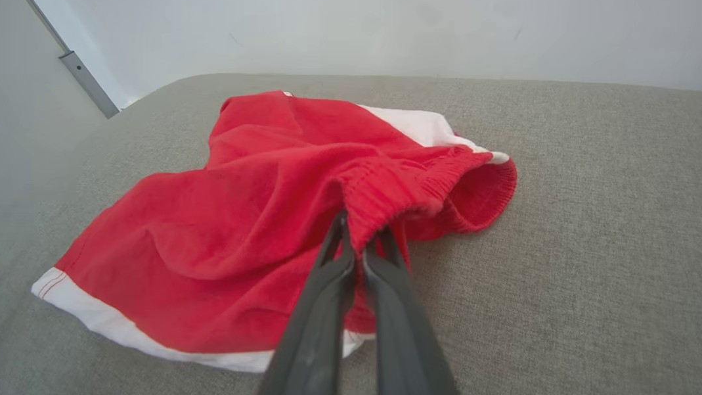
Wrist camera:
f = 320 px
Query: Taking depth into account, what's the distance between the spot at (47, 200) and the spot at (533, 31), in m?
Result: roughly 0.627m
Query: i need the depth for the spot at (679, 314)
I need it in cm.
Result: roughly 14.0cm
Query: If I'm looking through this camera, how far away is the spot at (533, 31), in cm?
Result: roughly 40.6cm
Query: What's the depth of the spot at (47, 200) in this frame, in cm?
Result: roughly 36.2cm
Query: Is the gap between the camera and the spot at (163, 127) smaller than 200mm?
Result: no
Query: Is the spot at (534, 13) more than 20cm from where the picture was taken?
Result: yes
